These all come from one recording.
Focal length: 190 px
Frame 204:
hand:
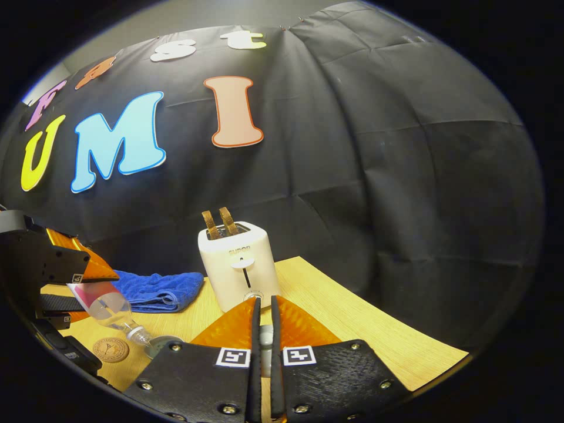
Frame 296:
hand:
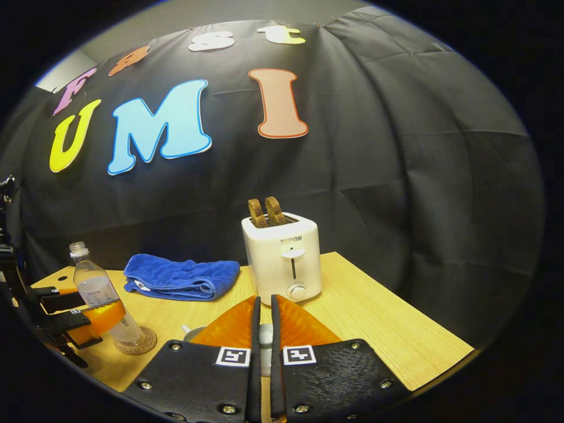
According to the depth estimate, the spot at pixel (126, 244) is sixteen inches from the camera.
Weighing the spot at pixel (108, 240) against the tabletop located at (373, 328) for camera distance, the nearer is the tabletop located at (373, 328).
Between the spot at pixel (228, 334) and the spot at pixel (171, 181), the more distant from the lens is the spot at pixel (171, 181).
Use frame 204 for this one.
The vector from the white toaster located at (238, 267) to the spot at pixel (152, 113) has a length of twenty-one inches.
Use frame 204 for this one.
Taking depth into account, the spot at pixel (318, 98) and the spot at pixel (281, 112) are six inches apart.
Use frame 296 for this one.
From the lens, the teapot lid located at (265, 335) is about three inches away.
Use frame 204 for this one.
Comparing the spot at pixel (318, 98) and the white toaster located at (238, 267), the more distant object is the spot at pixel (318, 98).
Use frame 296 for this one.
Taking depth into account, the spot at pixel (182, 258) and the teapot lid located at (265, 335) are nineteen inches apart.
